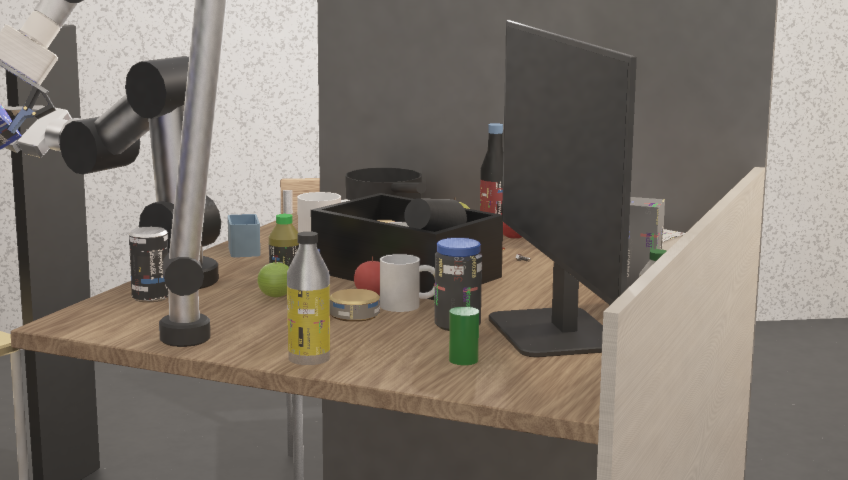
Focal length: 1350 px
- Is the bottle near (x=308, y=304) less than 1.5 metres away from where the picture was taken?
- nope
- What's the straight distance from the bottle near (x=308, y=304) over to the spot at pixel (x=173, y=337)?
- 0.25 metres
- How far off is the bin near (x=244, y=235) from whoever took this picture?
- 2.65 metres
- How far off is the monitor near (x=567, y=179) from whoever took this picture?
- 2.08 metres
- depth from camera for the cup near (x=434, y=214)
- 2.44 metres
